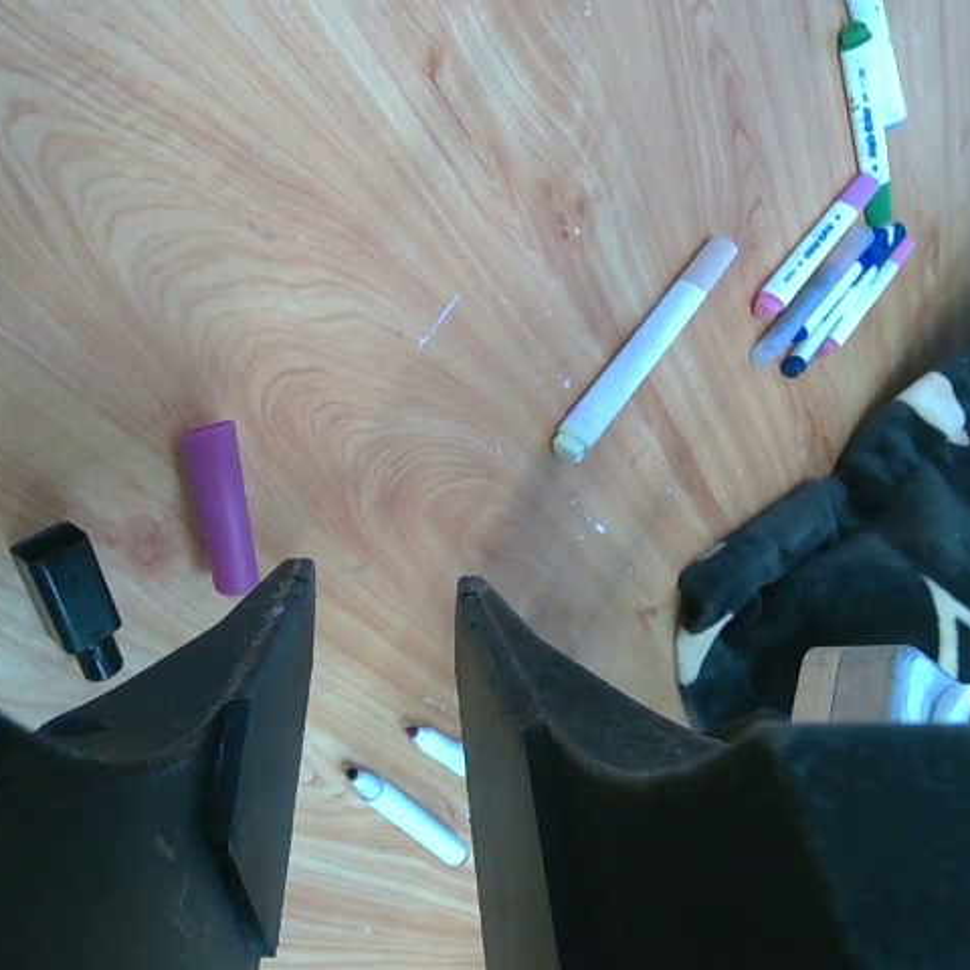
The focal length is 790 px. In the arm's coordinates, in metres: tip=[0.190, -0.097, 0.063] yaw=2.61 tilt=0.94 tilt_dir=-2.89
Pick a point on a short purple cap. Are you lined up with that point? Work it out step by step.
Short purple cap: at (209, 445)
Where the gripper would land if lowered straight down: (238, 528)
Gap right in the image ≈ -0.006 m
Gap up in the image ≈ 0.020 m
Image right, in the arm's axes = (cos(yaw), sin(yaw)) = (cos(2.61), sin(2.61)) = (-0.862, 0.507)
Image up, in the arm's axes = (-sin(yaw), cos(yaw)) = (-0.507, -0.862)
Move = gap right × image right + gap up × image up = -0.006 × (-0.862, 0.507) + 0.020 × (-0.507, -0.862) = (-0.005, -0.020) m
New position = tip + move = (0.190, -0.097) + (-0.005, -0.020) = (0.185, -0.117) m
Distance to move = √((-0.005)² + (-0.020)²) = 0.021 m
Lined up (within 0.02 m)? 0.021 ≥ 0.02, so no
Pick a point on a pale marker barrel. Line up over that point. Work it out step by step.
Pale marker barrel: at (649, 342)
Where the gripper would land if lowered straight down: (238, 528)
Gap right in the image ≈ 0.180 m
Gap up in the image ≈ 0.036 m
Image right, in the arm's axes = (cos(yaw), sin(yaw)) = (cos(2.61), sin(2.61)) = (-0.862, 0.507)
Image up, in the arm's axes = (-sin(yaw), cos(yaw)) = (-0.507, -0.862)
Move = gap right × image right + gap up × image up = 0.180 × (-0.862, 0.507) + 0.036 × (-0.507, -0.862) = (-0.173, 0.060) m
New position = tip + move = (0.190, -0.097) + (-0.173, 0.060) = (0.017, -0.037) m
Distance to move = √((-0.173)² + 0.060²) = 0.183 m
Lined up already (within 0.02 m)? 0.183 ≥ 0.02, so no
